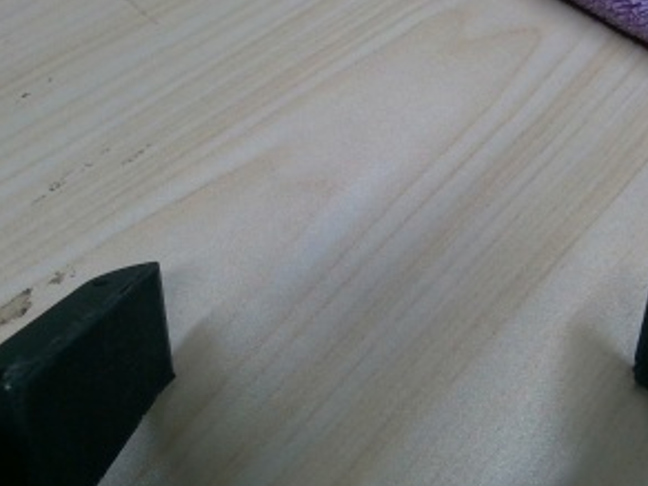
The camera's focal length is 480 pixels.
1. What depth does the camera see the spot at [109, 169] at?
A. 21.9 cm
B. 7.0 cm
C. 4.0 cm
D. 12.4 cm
D.
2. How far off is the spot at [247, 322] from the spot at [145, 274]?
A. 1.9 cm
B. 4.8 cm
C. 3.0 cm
C.
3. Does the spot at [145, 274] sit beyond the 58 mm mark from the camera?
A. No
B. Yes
B.
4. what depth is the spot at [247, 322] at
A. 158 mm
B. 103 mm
B.
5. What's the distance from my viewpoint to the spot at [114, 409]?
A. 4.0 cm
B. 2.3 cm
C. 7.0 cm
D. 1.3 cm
C.
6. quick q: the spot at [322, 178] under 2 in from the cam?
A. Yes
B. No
B.
